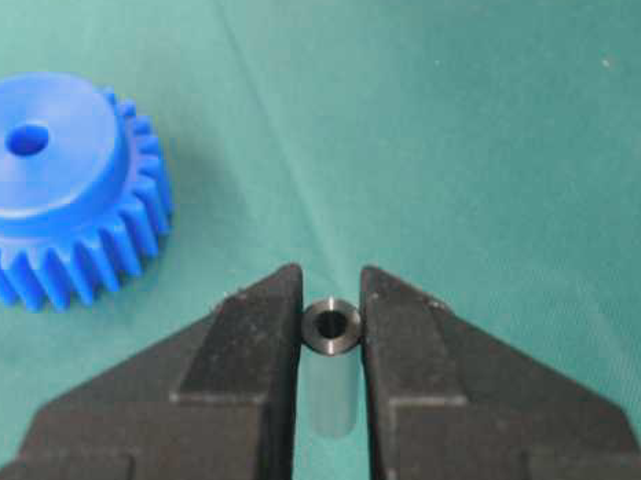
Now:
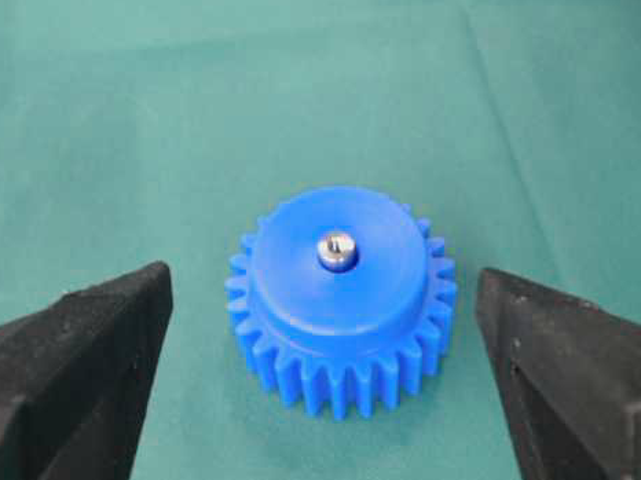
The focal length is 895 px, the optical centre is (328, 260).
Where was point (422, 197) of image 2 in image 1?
[143, 89]
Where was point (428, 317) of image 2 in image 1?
[131, 192]
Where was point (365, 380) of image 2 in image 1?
[66, 258]
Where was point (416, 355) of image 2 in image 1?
[118, 229]
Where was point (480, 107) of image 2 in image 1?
out of view
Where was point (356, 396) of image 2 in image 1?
[73, 283]
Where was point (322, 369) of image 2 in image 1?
[22, 255]
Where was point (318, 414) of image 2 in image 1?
[39, 309]
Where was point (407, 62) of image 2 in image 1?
out of view
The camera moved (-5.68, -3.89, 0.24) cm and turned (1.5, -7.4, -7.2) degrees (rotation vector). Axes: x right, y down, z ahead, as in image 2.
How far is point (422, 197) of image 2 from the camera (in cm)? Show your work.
Same point in image 1: (143, 89)
Lens distortion: small
With the camera's turn undone = (143, 89) rotated by (-1.5, 7.4, 7.2) degrees = (282, 102)
Parallax in x = 282 - 422 = -140 px
Pixels from centre = 282 - 328 = -46 px
Depth = (focal length × move right - pixels from centre × move ahead) / parallax = (895 × (-5.68) - (-46) × 0.24) / (-140) = (-5083.6 - (-11.04)) / (-140) = -5072.56 / (-140) = 36.2 cm
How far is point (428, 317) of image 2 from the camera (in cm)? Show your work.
Same point in image 1: (131, 192)
Lens distortion: small
With the camera's turn undone = (131, 192) rotated by (-1.5, 7.4, 7.2) degrees = (258, 200)
Parallax in x = 258 - 428 = -170 px
Pixels from centre = 258 - 328 = -70 px
Depth = (focal length × move right - pixels from centre × move ahead) / parallax = (895 × (-5.68) - (-70) × 0.24) / (-170) = (-5083.6 - (-16.8)) / (-170) = -5066.8 / (-170) = 29.8 cm
